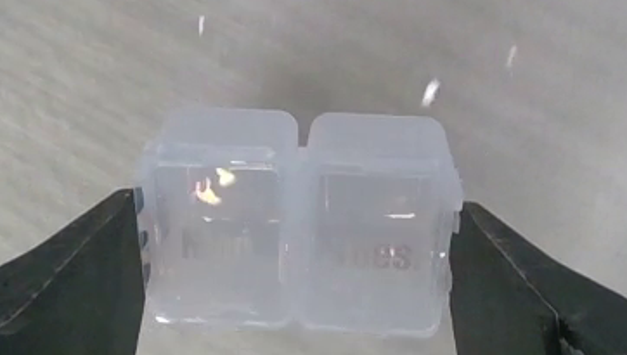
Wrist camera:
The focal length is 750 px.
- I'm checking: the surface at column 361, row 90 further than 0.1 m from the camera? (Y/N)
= Y
